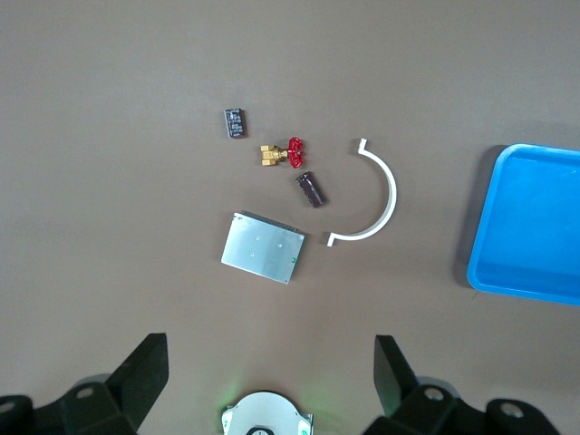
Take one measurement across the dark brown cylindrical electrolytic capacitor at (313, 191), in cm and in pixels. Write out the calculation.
Real span ≈ 6.2 cm
Endpoints: (302, 174), (321, 204)
Span in pixels = √((321 − 302)² + (204 − 174)²) = 36 px
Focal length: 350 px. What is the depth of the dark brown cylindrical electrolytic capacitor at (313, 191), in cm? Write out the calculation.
Depth = focal length × real span / span in pixels = 350 × 6.2 / 36 = 60.3 cm
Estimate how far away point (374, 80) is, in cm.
59.3
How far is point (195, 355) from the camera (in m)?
0.731
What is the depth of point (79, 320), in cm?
73.0
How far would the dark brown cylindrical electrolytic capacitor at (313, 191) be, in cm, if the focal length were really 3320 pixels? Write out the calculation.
Depth = focal length × real span / span in pixels = 3320 × 6.2 / 36 = 571.8 cm
